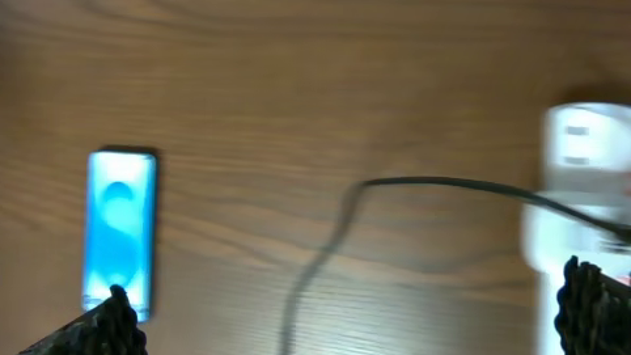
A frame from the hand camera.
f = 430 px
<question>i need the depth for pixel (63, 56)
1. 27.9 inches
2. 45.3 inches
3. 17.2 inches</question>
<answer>3</answer>
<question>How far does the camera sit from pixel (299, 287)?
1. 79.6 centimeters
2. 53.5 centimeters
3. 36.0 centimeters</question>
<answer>3</answer>
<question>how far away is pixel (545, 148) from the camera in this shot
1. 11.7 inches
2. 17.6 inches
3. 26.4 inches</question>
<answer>1</answer>
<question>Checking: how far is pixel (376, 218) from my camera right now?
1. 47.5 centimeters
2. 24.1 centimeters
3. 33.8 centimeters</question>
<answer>3</answer>
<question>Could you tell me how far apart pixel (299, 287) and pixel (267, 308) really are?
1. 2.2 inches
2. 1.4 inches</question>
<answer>2</answer>
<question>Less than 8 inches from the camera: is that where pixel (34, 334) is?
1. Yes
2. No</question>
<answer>2</answer>
